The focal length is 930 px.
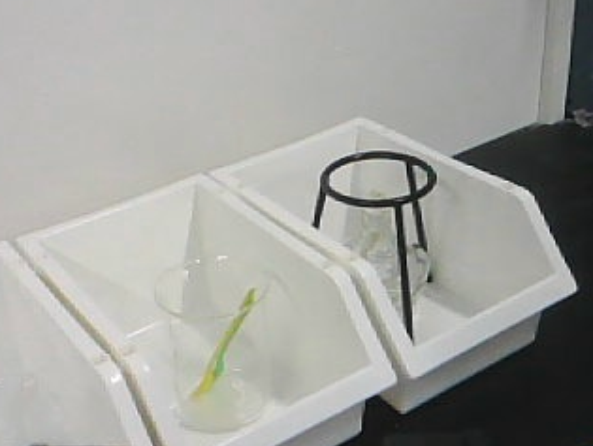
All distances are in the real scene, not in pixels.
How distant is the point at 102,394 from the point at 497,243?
1.065 ft

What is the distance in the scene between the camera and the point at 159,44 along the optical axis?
29.26 inches

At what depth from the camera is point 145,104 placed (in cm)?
75.6

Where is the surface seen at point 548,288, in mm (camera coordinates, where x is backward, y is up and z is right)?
(-655, -46, 175)

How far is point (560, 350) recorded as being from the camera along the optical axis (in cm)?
69.6

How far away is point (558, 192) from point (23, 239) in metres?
0.51

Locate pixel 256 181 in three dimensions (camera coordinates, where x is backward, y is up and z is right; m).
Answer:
(-0.747, 0.033, -0.030)

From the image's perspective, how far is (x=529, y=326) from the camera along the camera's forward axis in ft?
2.26

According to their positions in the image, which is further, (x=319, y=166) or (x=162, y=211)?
(x=319, y=166)

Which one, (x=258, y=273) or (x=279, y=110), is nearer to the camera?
(x=258, y=273)

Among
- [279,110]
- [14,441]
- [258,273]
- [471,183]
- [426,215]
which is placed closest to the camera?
[14,441]

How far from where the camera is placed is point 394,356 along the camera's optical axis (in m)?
0.60

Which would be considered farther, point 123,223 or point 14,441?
point 123,223

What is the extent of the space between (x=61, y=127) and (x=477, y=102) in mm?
454

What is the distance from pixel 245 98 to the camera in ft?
2.66

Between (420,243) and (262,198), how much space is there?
139 mm

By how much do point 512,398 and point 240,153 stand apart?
32.3 cm

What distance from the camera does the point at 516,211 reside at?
0.68m

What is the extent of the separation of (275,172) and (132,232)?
128 millimetres

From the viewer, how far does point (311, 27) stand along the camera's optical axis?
0.82m

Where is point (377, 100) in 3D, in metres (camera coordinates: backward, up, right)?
(-0.900, 0.116, 0.078)

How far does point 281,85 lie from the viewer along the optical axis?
829 mm

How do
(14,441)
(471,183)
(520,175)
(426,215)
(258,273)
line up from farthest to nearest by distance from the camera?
(520,175) > (426,215) > (471,183) > (258,273) > (14,441)
